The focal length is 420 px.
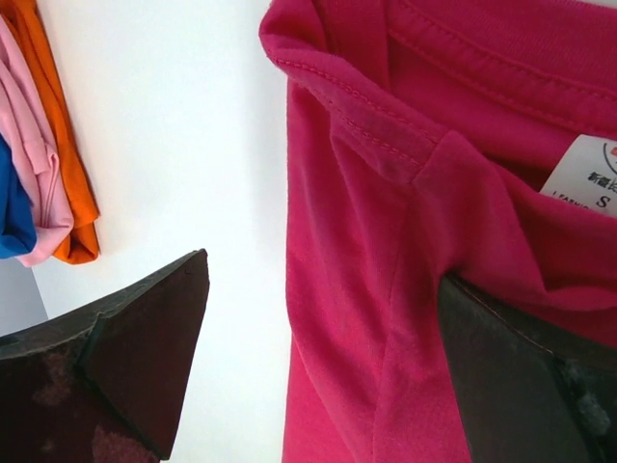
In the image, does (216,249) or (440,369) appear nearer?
(440,369)

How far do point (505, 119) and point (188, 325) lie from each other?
114 millimetres

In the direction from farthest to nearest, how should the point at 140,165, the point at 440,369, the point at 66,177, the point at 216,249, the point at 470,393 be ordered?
the point at 66,177 → the point at 140,165 → the point at 216,249 → the point at 440,369 → the point at 470,393

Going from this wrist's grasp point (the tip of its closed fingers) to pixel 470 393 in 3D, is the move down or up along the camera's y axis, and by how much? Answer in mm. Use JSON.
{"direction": "down", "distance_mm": 27}

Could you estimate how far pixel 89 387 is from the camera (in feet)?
0.260

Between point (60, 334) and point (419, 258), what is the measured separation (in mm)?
98

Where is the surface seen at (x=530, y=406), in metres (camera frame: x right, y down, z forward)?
(0.044, 0.034, 0.079)

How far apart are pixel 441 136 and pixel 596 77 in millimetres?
41

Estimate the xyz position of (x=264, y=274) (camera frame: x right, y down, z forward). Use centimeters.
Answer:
(-2.3, 2.3, 22.2)

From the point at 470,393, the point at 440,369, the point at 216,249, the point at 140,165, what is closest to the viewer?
the point at 470,393

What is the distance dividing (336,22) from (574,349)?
0.360ft

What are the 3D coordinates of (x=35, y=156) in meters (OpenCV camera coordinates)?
(-0.200, -0.055, 0.311)

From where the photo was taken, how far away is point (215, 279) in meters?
0.256

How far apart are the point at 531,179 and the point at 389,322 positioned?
2.52 inches

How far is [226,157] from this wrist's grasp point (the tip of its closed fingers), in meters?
0.096

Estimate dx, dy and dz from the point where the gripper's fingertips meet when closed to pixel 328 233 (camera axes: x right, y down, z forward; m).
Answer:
(0.004, -0.017, -0.001)

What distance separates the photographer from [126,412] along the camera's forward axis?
93 mm

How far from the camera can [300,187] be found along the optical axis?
0.513ft

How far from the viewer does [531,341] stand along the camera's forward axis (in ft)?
0.269

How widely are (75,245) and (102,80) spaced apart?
15.3 cm

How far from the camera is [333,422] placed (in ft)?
0.609

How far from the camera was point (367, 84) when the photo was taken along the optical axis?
119 millimetres

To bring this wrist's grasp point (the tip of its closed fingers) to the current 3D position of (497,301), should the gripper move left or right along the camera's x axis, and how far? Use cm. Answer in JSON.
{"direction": "right", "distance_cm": 4.7}

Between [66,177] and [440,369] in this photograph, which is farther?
[66,177]

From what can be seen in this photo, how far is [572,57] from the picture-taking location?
0.344 feet

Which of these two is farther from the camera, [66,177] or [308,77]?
[66,177]

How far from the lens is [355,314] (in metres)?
0.152
